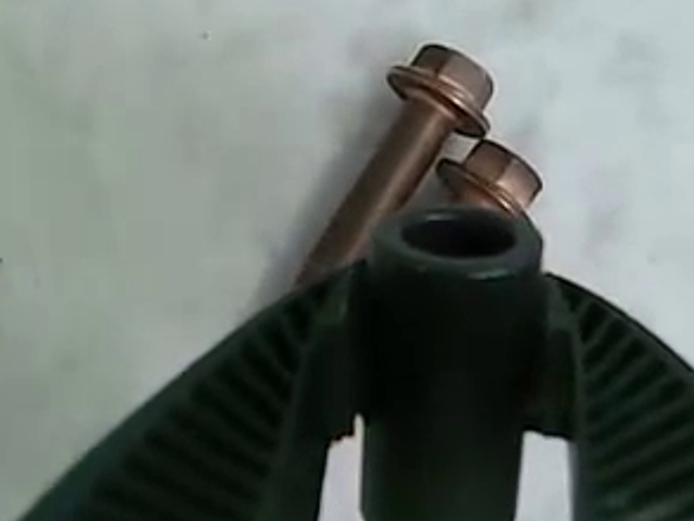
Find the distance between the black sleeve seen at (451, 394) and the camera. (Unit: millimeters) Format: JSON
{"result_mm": 126}
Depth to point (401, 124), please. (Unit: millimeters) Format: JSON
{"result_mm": 189}
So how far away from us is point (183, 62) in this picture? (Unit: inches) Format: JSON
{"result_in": 7.8}
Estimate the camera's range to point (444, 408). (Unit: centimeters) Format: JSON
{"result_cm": 12.7}
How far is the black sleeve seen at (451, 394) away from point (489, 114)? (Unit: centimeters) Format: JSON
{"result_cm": 8.5}
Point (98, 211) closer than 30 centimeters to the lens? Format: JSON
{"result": true}
